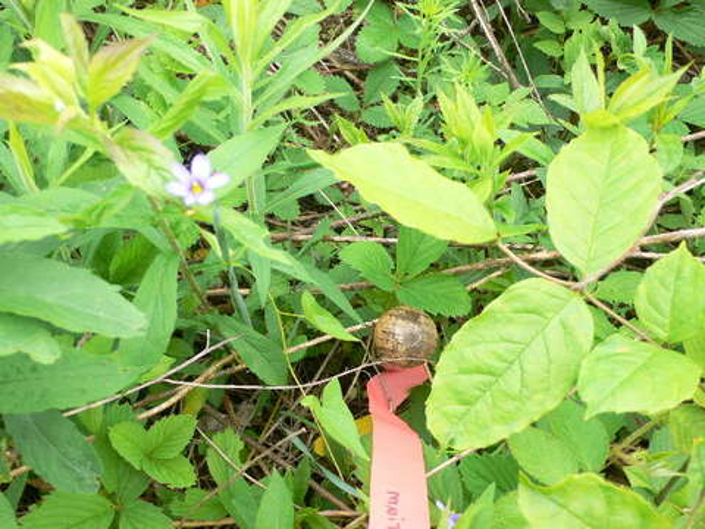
longest dimension the broad green leaf at (411, 191)
(a) 2.6 inches (b) 1.3 inches

a

What's the actual width across the plant stem at (229, 268) (inches)?

0.1 inches

Distance of the broad green leaf at (411, 191) from the lens?
(a) 28.8 inches (b) 14.7 inches (c) 56.2 inches (d) 109.8 inches

b

